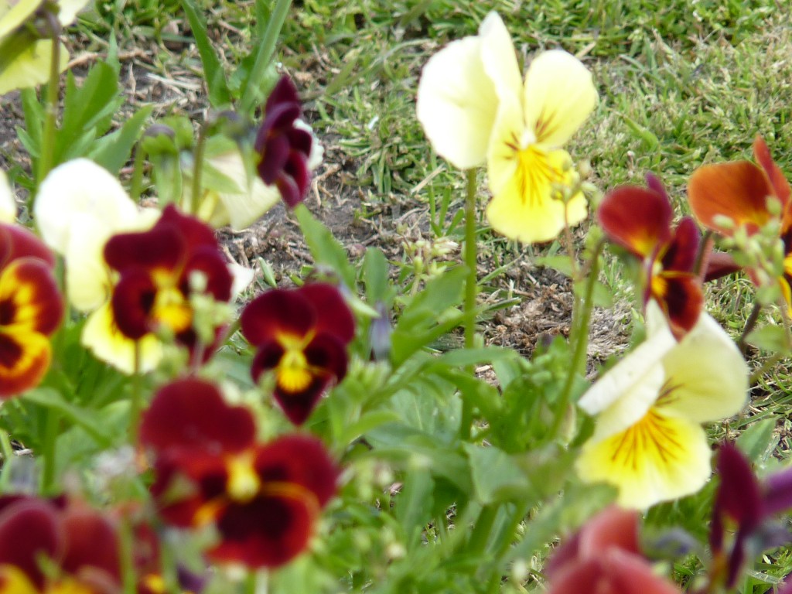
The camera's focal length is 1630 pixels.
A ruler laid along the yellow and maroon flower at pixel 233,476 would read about 0.04 m.
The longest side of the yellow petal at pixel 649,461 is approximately 0.04 m.
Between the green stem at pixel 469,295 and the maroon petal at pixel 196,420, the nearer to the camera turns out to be the maroon petal.
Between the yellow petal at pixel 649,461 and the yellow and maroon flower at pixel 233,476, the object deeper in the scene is the yellow petal.
